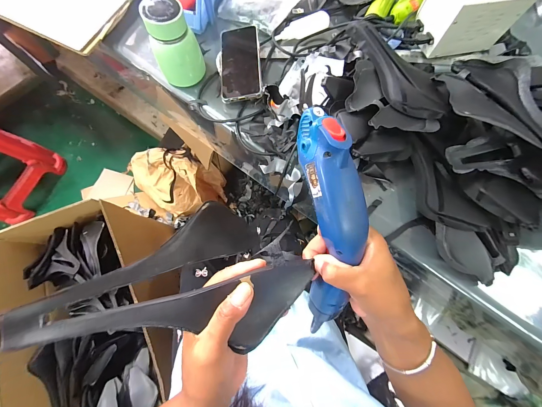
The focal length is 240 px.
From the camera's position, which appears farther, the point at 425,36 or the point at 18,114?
the point at 18,114

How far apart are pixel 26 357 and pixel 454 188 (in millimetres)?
1077

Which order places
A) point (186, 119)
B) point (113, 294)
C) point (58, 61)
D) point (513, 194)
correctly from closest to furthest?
point (513, 194) → point (113, 294) → point (186, 119) → point (58, 61)

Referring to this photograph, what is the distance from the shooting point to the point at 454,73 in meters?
0.411

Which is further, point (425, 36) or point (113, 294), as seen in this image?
point (113, 294)

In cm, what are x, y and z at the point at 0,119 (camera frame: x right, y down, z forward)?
(-151.5, -46.8, 132.5)

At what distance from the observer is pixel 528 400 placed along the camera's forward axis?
940mm

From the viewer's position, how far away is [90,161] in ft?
4.467

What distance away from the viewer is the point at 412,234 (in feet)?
1.392

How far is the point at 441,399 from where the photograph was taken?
0.255 meters

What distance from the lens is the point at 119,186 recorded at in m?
1.283

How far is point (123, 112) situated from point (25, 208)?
69.9 cm

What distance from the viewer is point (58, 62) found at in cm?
133.8

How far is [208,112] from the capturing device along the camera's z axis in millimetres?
462

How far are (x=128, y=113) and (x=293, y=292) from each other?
4.612ft

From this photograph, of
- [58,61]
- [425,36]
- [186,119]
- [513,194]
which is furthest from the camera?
[58,61]

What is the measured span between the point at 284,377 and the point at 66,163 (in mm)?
1582

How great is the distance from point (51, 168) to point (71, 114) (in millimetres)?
399

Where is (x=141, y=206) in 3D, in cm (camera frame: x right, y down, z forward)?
(-68.0, 1.5, 124.6)

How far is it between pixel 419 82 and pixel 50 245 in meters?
1.033

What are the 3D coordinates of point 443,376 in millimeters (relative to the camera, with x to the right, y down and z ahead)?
(190, 190, 260)

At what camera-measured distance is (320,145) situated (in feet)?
0.629

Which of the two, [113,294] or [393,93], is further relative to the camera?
[113,294]
